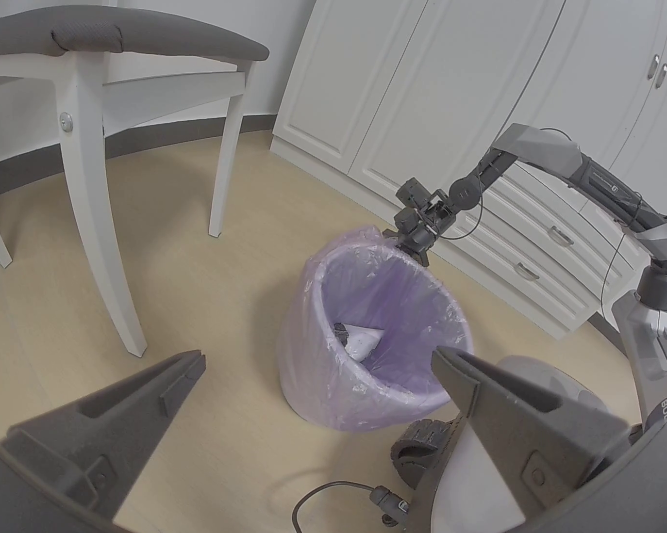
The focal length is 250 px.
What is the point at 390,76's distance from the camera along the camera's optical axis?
0.695 metres

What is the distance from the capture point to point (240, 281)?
1.726 feet

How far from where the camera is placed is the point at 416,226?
1.461ft

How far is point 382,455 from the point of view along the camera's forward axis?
393 mm

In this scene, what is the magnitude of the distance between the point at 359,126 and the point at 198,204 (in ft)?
2.056

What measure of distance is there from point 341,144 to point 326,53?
36.0 cm

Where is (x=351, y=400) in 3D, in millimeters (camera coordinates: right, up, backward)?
(19, -133, -238)

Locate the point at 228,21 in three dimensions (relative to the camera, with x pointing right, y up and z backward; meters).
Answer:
(-0.364, 0.867, -0.583)

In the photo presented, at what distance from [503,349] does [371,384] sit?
751mm

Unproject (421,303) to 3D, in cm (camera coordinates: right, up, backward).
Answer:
(14.0, -6.1, -39.3)

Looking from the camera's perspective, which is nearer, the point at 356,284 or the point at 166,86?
the point at 166,86

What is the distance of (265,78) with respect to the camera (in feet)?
3.126

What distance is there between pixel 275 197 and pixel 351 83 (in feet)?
1.657

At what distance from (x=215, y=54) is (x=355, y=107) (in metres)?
0.744

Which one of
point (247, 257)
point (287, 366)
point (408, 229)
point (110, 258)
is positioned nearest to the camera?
point (110, 258)

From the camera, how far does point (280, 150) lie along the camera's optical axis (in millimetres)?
1035

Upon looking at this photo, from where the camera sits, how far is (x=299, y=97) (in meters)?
0.857

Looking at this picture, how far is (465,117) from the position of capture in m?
0.673

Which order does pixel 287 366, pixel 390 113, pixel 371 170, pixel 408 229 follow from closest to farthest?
pixel 287 366 → pixel 408 229 → pixel 390 113 → pixel 371 170

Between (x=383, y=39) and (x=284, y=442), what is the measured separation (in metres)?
1.097

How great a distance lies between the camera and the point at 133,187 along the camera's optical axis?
55.4 centimetres

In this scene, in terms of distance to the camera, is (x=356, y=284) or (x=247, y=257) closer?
(x=356, y=284)

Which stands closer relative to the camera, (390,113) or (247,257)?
(247,257)
